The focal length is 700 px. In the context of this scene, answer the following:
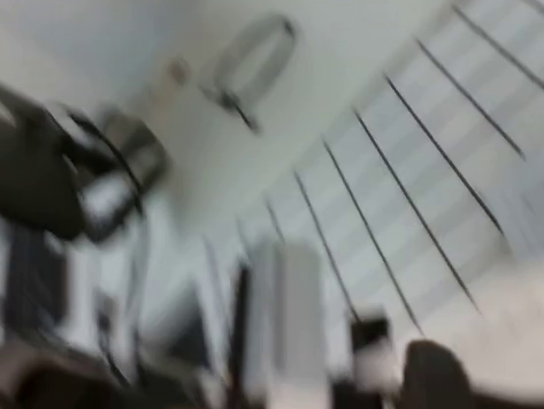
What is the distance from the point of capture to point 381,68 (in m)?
0.652

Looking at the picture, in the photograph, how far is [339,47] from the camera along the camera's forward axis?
0.736 meters

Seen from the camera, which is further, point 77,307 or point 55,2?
point 55,2

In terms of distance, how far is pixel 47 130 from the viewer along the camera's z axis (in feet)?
3.159

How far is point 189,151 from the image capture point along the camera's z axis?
917mm

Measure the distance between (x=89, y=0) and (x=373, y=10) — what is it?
2.547 ft

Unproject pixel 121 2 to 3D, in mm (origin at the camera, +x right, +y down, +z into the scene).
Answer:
(-288, -385, 1332)

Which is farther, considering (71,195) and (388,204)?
(71,195)

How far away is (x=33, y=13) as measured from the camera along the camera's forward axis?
4.346ft

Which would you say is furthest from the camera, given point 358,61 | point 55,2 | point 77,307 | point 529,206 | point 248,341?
point 55,2

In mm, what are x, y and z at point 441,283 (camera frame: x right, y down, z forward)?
(113, 53, 470)

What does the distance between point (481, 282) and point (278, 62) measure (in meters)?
0.465

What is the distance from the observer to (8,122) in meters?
0.918

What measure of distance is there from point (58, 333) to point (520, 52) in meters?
0.700

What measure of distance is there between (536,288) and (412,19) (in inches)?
12.92

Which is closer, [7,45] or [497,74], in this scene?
[497,74]

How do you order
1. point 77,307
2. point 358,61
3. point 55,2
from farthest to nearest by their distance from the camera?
point 55,2 → point 77,307 → point 358,61

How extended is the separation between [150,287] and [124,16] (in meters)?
0.721

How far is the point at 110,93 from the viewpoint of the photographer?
146.0 centimetres

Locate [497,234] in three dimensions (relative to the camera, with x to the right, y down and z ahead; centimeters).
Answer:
(14.4, 1.9, 45.3)

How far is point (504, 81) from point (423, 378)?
0.458 meters

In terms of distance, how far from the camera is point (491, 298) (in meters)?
0.433

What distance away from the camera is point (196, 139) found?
3.016 feet
